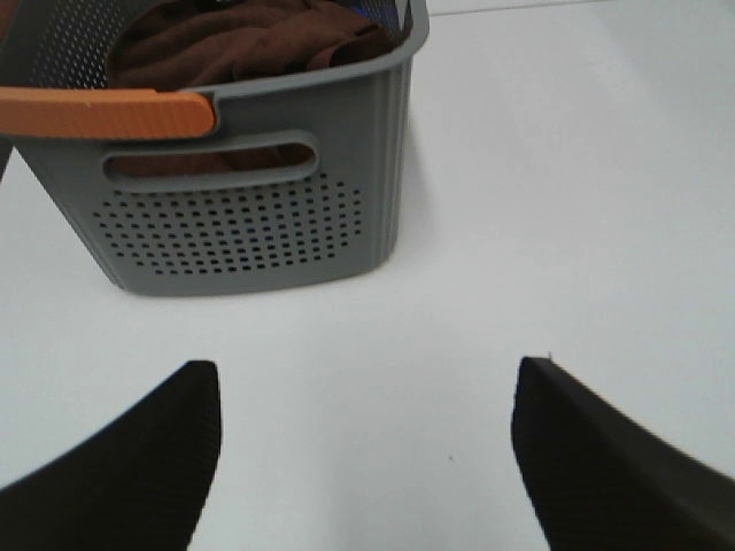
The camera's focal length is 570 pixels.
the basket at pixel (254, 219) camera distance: 369 mm
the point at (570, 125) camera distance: 563 mm
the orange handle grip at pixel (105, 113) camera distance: 284 mm
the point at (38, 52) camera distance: 406 mm
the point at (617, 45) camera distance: 649 mm
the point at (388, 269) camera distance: 456 mm
